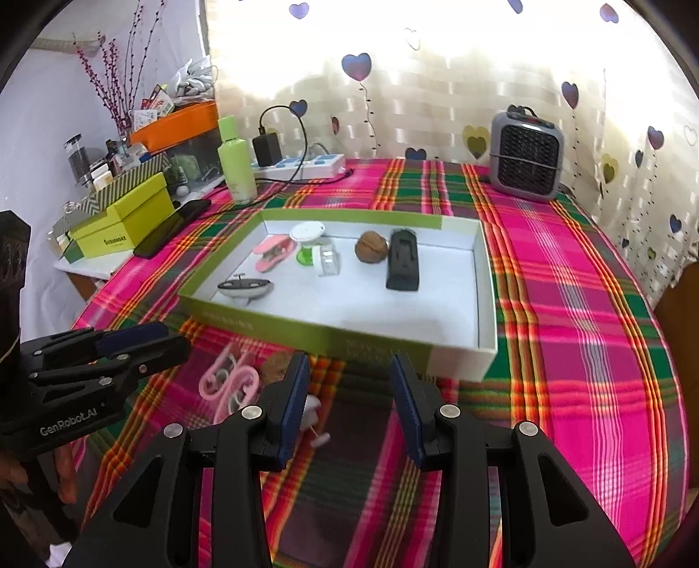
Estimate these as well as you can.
between the green bottle and the walnut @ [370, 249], the smaller one irl is the walnut.
Toward the green bottle @ [239, 174], the walnut @ [370, 249] needs a camera-frame move of 19.3cm left, 15.3cm up and 14.7cm forward.
the depth move for the small grey heater to reach the power strip, relative to the camera, is farther
